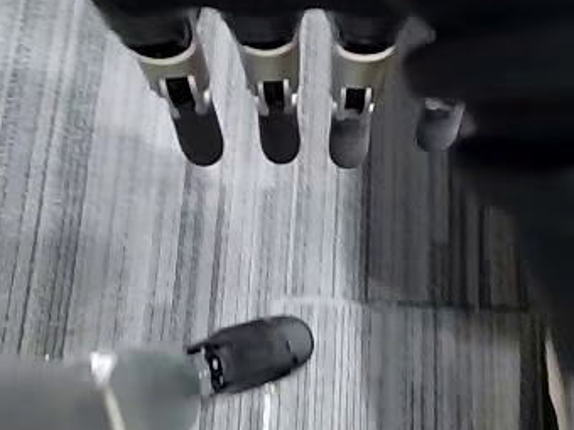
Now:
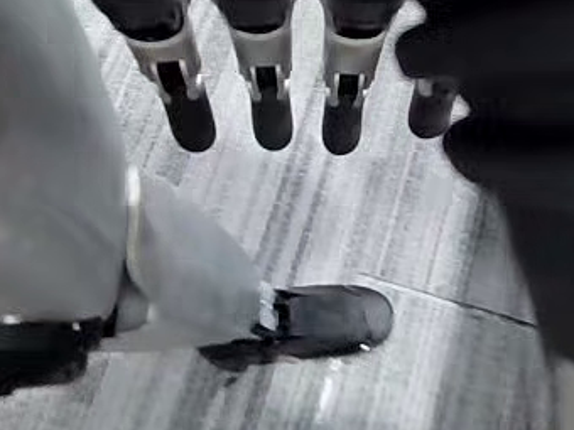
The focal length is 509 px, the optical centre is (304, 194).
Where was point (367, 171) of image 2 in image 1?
[260, 200]
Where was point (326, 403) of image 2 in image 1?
[269, 419]
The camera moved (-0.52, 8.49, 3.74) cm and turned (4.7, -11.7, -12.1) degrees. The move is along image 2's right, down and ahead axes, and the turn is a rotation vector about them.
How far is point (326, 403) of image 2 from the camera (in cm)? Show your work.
In image 1: (269, 419)
Lens distortion: small
With the camera's turn undone = (269, 419) rotated by (-4.7, 11.7, 12.1) degrees = (320, 468)
Disparity in y = 468 - 403 = 65 px
Pixels from centre = 468 - 194 = 274 px
Depth = (focal length · move down - pixels from centre · move ahead) / disparity = (509 · 8.49 - 274 · 3.74) / 65 = (4321.41 - 1024.76) / 65 = 3296.65 / 65 = 50.7 cm
